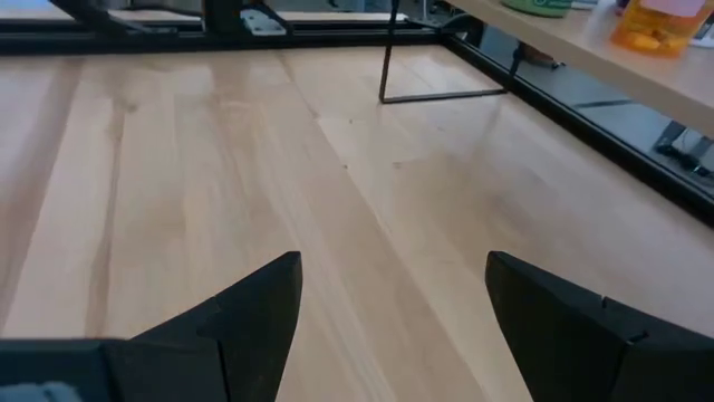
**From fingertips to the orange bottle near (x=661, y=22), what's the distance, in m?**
0.222 m

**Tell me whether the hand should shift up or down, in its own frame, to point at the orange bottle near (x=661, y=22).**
up

